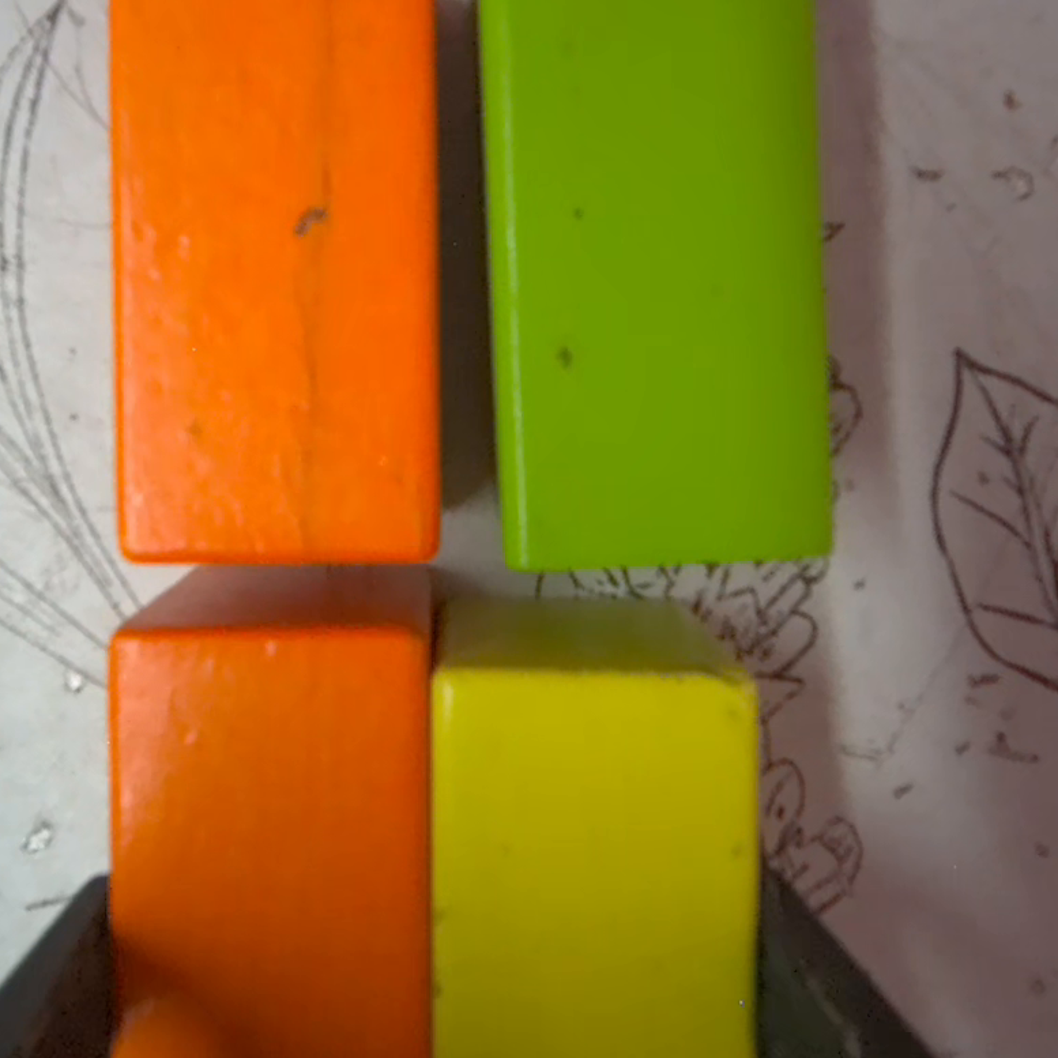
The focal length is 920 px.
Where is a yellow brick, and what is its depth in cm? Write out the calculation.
Position in the image: (594, 703)
Opposite edges: (435, 919), (755, 919)
Size in the image = 755 - 435 = 320 px
True size ~ 2.9 cm
Depth = focal length * true size / size in the image = 920 * 2.9 / 320 = 8.3 cm
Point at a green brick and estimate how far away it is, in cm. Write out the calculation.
Position in the image: (648, 4)
Opposite edges: (488, 209), (819, 195)
Size in the image = sqrt((819 - 488)**2 + (209 - 195)**2) = 331 px
True size ~ 2.9 cm
Depth = focal length * true size / size in the image = 920 * 2.9 / 331 = 8.1 cm
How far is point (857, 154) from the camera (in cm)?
11.1
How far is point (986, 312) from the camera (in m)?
0.111
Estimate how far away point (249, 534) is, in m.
0.084
